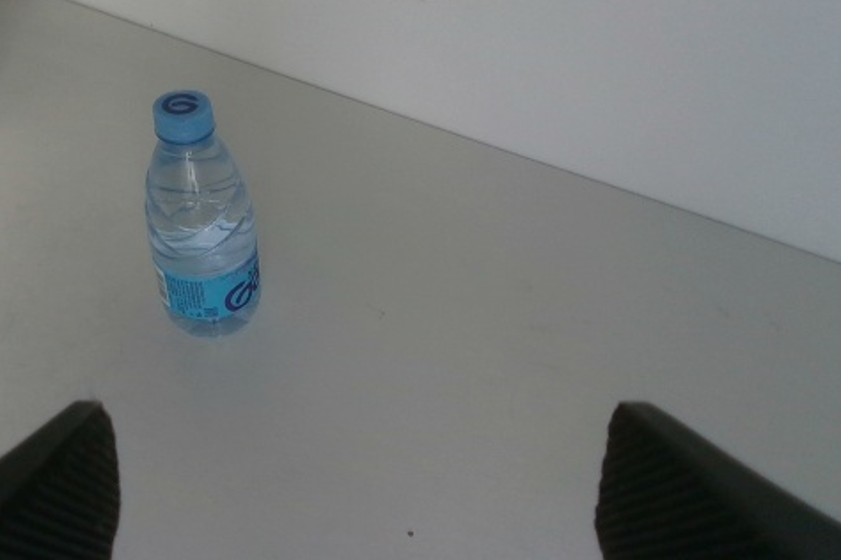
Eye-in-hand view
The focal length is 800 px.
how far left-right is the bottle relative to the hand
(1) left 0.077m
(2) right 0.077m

(1)

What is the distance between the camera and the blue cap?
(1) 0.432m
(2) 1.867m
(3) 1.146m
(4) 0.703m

(1)

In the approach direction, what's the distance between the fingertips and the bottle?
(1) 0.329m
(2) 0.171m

(1)

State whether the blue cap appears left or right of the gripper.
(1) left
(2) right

(1)

